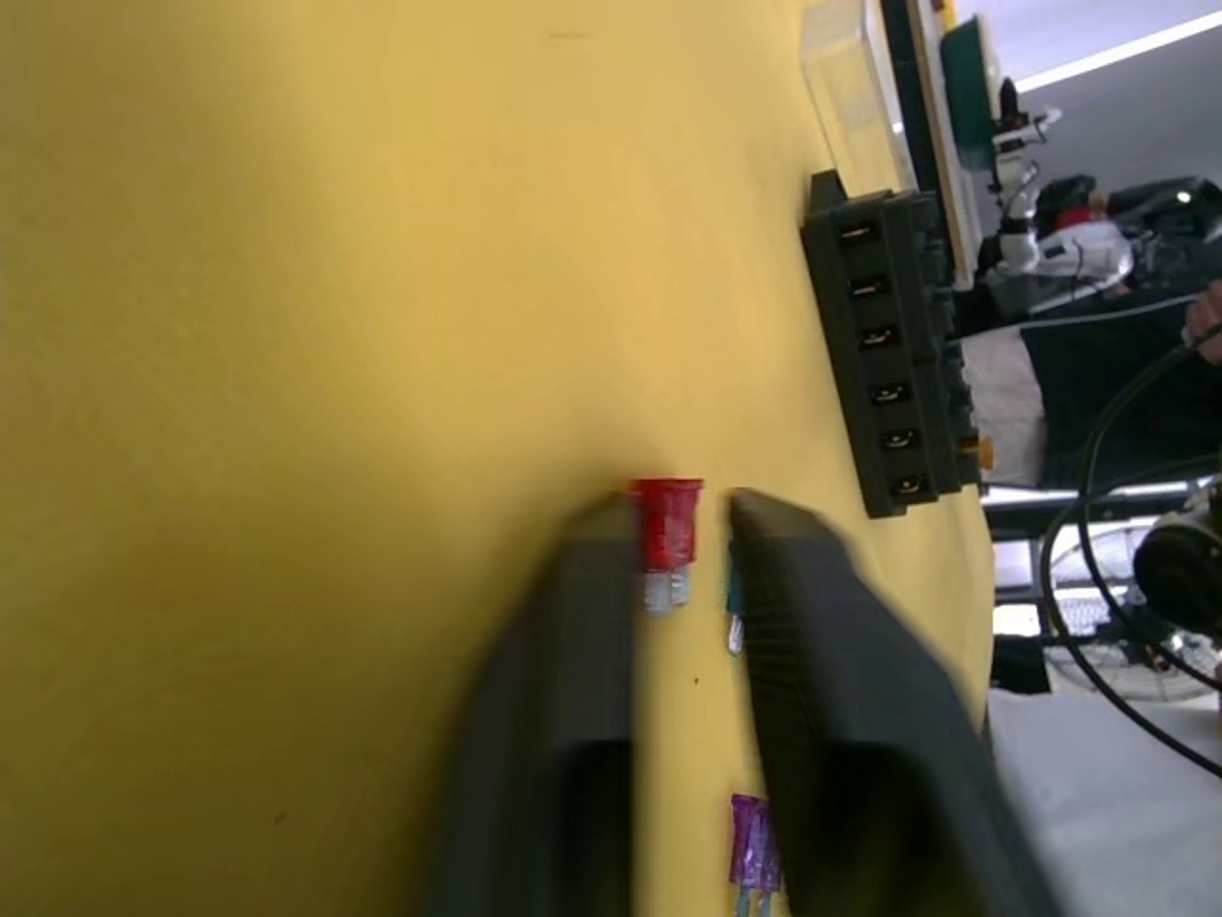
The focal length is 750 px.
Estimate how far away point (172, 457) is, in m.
0.051
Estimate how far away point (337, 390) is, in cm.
6.2
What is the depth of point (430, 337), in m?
0.072
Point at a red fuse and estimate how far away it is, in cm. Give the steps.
Position in the image: (663, 518)
Endpoints: (668, 478), (668, 608)
Span in the image = 608 - 478 = 130 px
Real span ≈ 1.8 cm
Depth = focal length · real span / span in the image = 750 · 1.8 / 130 = 10.4 cm
